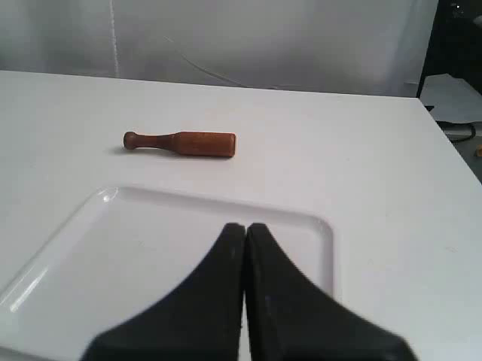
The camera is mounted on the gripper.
What's the lateral misalignment of the tray at (x=114, y=249) relative to the jaws, in cm? No need to be exact.
Answer:
12 cm left
How far is it, along the gripper's heading, from the fingertips to the tray at (x=114, y=249), in cm? No need to be exact.
Answer:
roughly 20 cm
